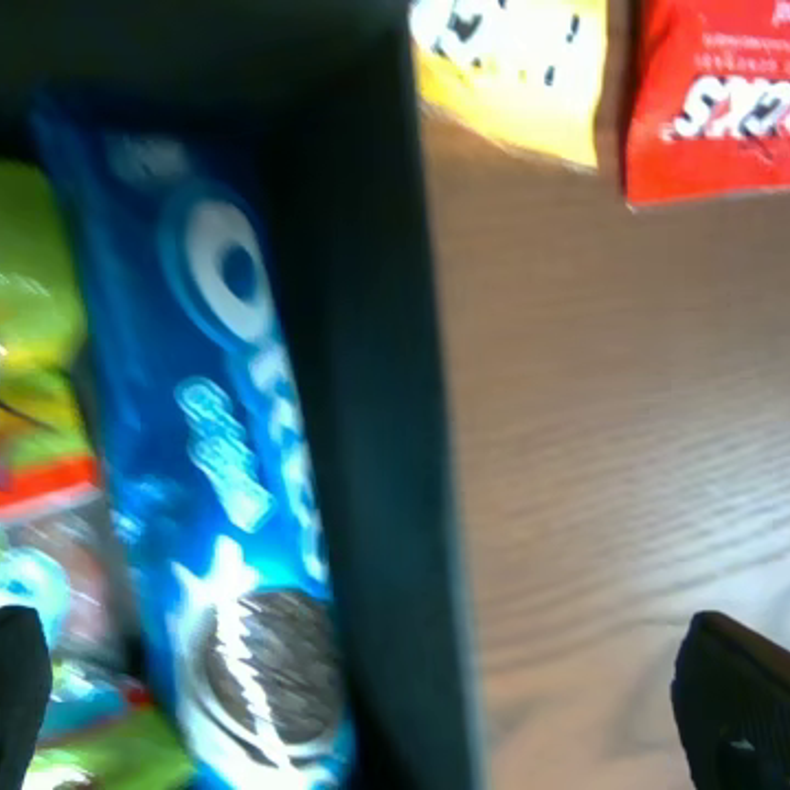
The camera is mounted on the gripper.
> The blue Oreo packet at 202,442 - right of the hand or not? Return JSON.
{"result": false}
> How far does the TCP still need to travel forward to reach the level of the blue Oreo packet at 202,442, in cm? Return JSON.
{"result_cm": 5.5}
